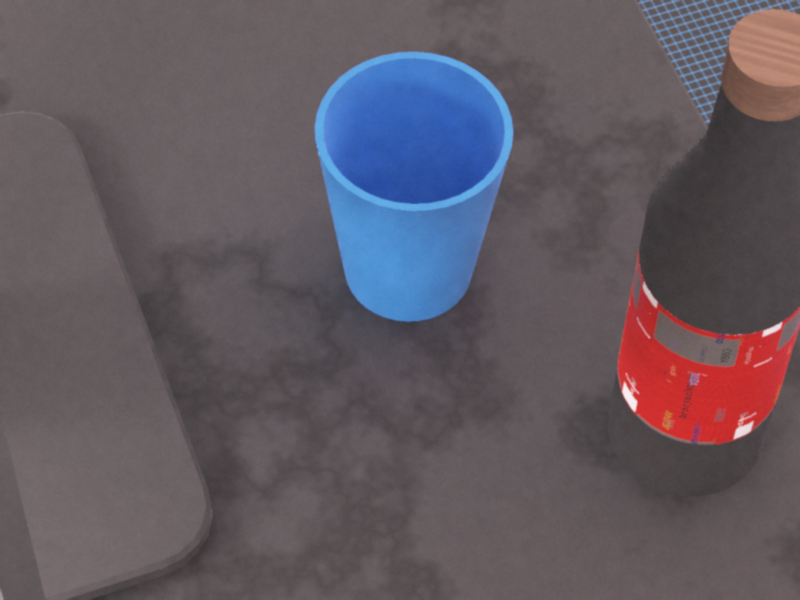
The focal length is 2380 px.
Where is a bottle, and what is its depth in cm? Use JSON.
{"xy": [717, 279], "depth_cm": 77.8}
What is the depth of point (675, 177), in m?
0.782
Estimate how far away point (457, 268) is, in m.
0.909
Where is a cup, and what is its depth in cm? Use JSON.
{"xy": [412, 157], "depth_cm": 93.4}
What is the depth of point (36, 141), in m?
0.969
